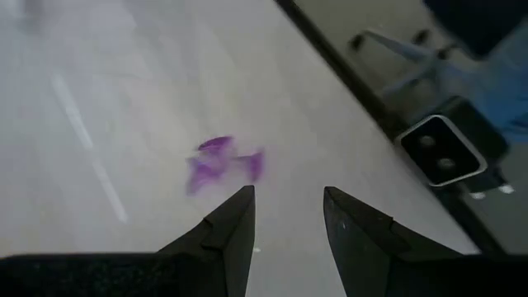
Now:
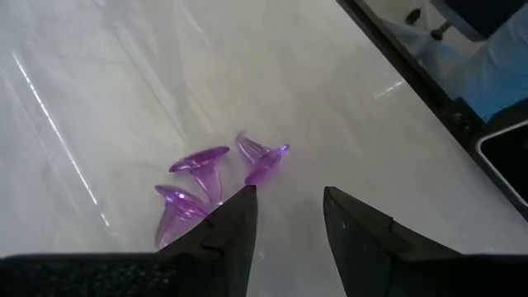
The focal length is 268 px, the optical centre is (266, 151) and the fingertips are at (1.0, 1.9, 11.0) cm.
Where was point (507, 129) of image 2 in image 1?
[418, 125]
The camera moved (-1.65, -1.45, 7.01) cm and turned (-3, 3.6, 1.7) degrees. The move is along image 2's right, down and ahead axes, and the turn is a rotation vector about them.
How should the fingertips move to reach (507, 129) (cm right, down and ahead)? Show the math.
Match in image 1: (418, 125)
Lens distortion: small
Without the rotation = (418, 125) rotated by (3, -3.6, -1.7) degrees = (396, 108)
Parallax in x = 396 - 507 = -111 px
Pixels from centre = 396 - 266 = 130 px
Depth = (focal length * move right - pixels from centre * move ahead) / parallax = (268 * (-1.65) - 130 * 7.01) / (-111) = (-442.2 - 911.3) / (-111) = -1353.5 / (-111) = 12.2 cm
Right of the camera = (x - centre x) * depth / focal length = (507 - 266) * 12.2 / 268 = 11.0 cm
Down from the camera = (y - centre y) * depth / focal length = (129 - 151) * 12.2 / 268 = -1.0 cm
Offset = (right, down, depth) - fingertips = (11.0, -1.0, 12.2) - (1.0, 1.9, 11.0) = (10.0, -2.9, 1.2) cm
Between the fingers? no
